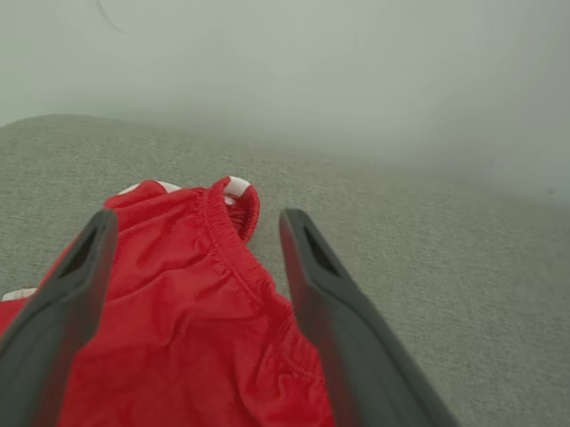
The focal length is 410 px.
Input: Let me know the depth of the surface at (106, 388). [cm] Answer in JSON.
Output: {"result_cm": 16.4}
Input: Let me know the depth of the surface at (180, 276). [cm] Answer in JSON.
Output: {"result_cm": 19.5}
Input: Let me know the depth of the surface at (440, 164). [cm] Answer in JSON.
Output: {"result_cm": 48.9}
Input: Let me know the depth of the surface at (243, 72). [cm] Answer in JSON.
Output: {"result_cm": 40.9}
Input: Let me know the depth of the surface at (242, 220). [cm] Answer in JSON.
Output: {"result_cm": 24.4}
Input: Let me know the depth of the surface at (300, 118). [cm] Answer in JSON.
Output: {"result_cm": 44.9}
